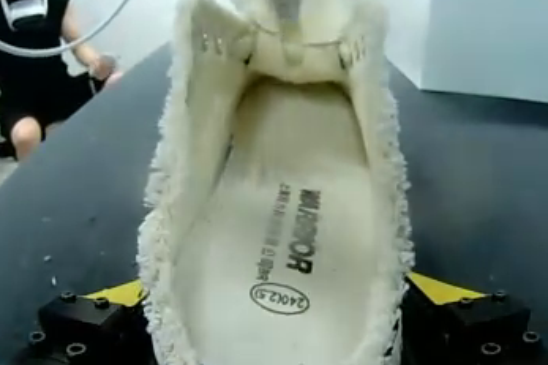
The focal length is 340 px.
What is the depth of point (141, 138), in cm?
24.2
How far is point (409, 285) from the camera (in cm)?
9.7
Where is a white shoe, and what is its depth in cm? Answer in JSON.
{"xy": [277, 245], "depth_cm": 11.3}
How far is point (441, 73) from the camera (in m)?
0.334
